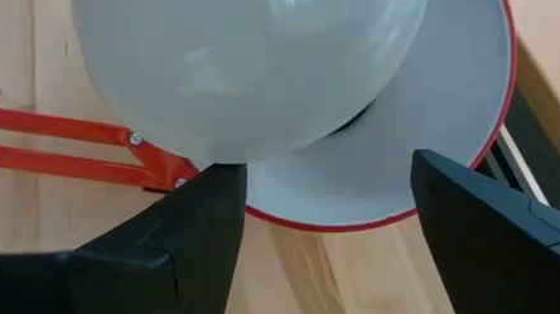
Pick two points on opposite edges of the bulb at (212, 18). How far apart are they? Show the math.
True span ≈ 8.3 cm
Edge pixels: (75, 18), (420, 18)
Span in the image = 420 - 75 = 345 px
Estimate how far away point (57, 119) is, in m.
0.227
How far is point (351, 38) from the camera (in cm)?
8.8
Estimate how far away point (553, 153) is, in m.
0.281
